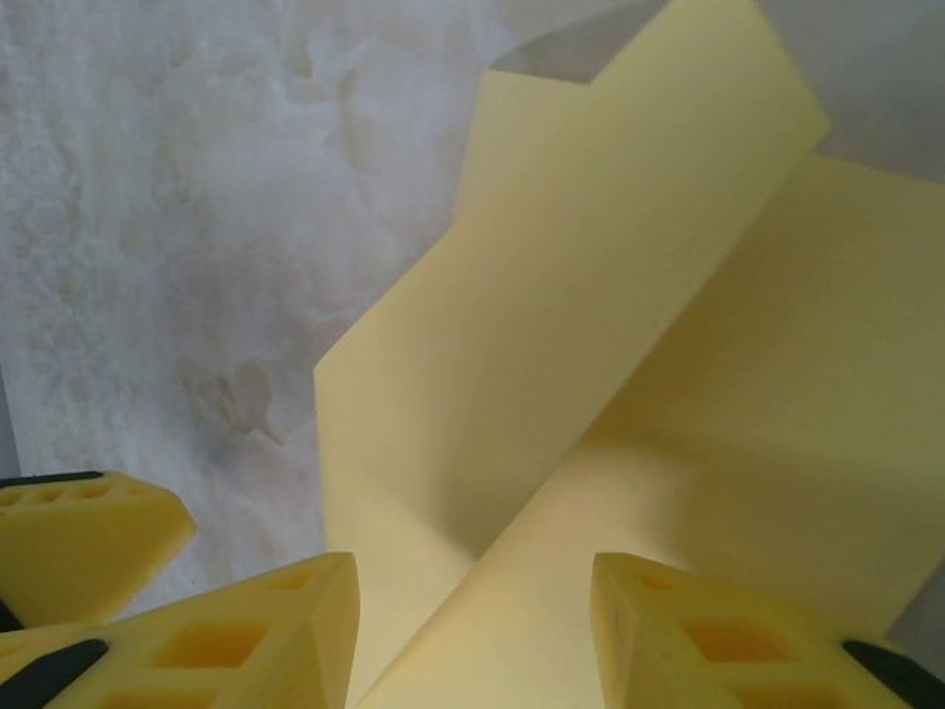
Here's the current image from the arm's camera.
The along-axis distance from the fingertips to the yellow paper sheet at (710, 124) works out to 0.7 inches.
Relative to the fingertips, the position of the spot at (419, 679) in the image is lower.
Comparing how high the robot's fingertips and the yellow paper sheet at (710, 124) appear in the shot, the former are lower.
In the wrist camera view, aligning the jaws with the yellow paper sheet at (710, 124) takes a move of 1.3 inches right and 2.6 inches up.
